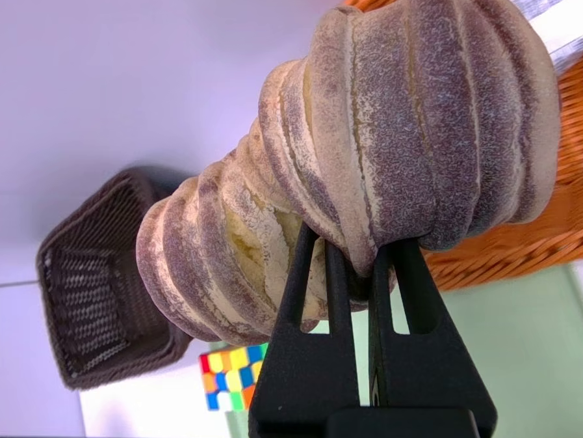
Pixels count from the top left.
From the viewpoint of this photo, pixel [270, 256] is one hundred eleven millimetres away.
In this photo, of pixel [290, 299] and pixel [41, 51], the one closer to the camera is pixel [290, 299].
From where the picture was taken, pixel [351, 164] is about eighty-five millimetres away.
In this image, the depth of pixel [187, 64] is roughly three hundred seventeen millimetres.
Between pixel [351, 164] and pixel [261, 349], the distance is three hundred fifty-two millimetres.
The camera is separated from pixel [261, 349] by four hundred seven millimetres.
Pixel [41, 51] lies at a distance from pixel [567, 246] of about three hundred nineteen millimetres.
